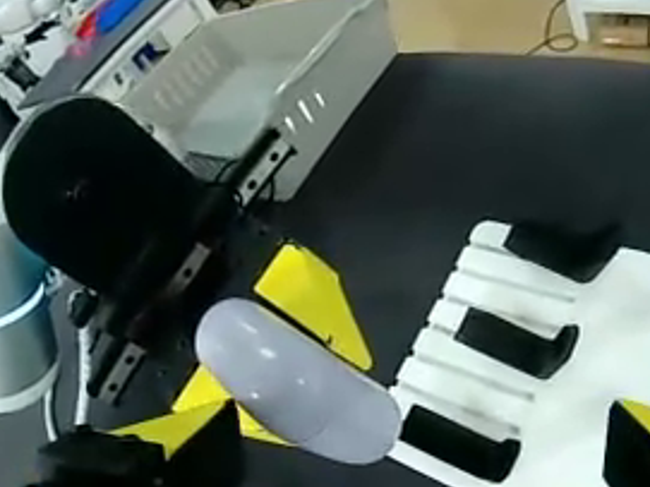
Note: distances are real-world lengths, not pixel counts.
How far apart, point to point, are pixel (97, 171) and pixel (109, 399)? Reply in plain English. -> From pixel (97, 171) to pixel (109, 399) it is 0.091 m.
Please verify whether the lens is less than 2 m from pixel (142, 25). Return a boolean. -> True
Estimate how far from the lens pixel (80, 27) is. Reply in plain English. -> The distance from the camera to pixel (80, 27) is 1.954 m.
How far back from the lens is pixel (106, 125)? Reply in plain English. -> The picture puts pixel (106, 125) at a depth of 0.183 m.
What's nearer the camera in this picture, pixel (97, 171) or pixel (372, 428)? Reply in plain English. -> Of pixel (97, 171) and pixel (372, 428), the lower depth value goes to pixel (372, 428).
